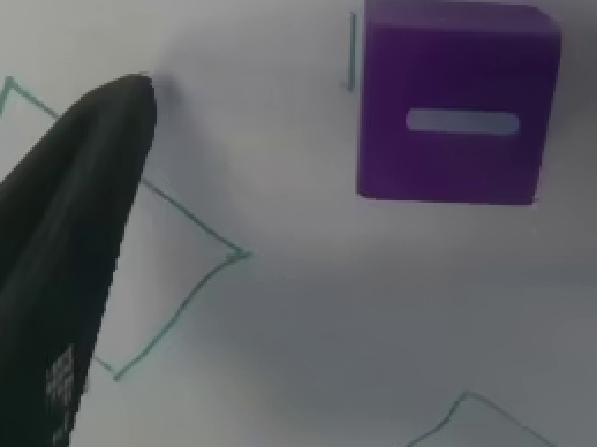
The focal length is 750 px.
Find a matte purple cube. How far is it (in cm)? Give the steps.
Pixel: (459, 54)
Opposite edges: (455, 202), (464, 2)
Apparent span = sqrt((464 - 455)**2 + (202 - 2)**2) = 200 px
Actual span ~ 3.2 cm
Distance from the camera = focal length * actual span / apparent span = 750 * 3.2 / 200 = 12.0 cm
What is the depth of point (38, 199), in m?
0.095
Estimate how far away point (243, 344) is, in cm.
15.5
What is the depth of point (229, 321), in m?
0.152
